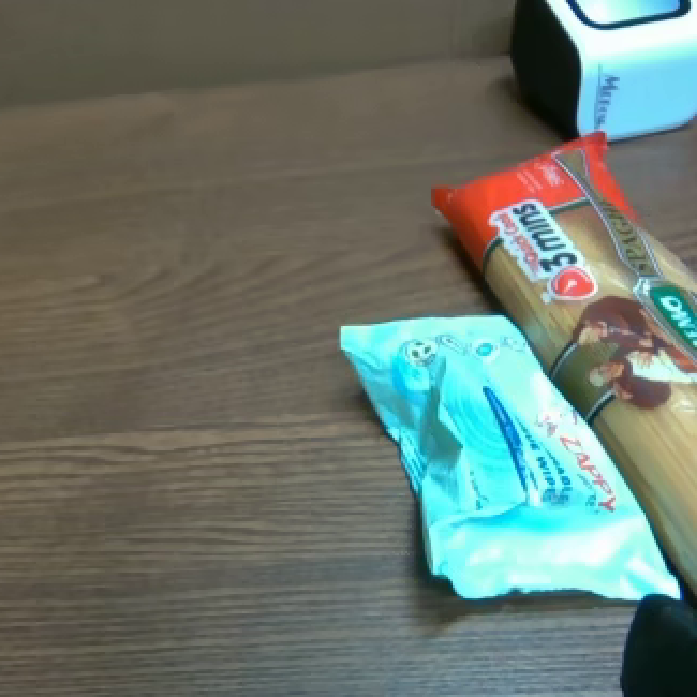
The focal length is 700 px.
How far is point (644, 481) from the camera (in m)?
0.243
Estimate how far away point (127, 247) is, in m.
0.417
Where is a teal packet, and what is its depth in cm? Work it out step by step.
Pixel: (535, 522)
Edge pixels: (420, 497), (591, 430)
Size in the image = √((591 − 420)² + (497 − 430)²) = 184 px
Physical size ≈ 6.7 cm
Depth = focal length × physical size ÷ size in the image = 700 × 6.7 ÷ 184 = 25.5 cm
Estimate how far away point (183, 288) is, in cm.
38.4
